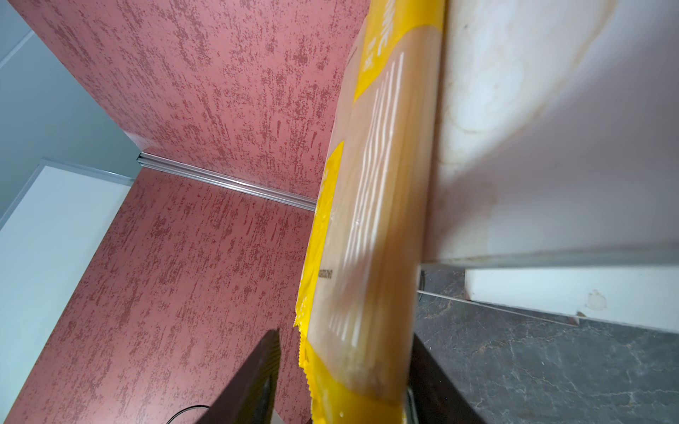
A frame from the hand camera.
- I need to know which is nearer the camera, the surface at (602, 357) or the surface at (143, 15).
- the surface at (602, 357)
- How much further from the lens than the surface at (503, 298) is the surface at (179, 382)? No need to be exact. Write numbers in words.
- four hundred twenty-five millimetres
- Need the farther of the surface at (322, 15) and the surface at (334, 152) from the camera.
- the surface at (322, 15)
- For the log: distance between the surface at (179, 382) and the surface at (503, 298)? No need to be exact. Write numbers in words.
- eight hundred twenty-seven millimetres
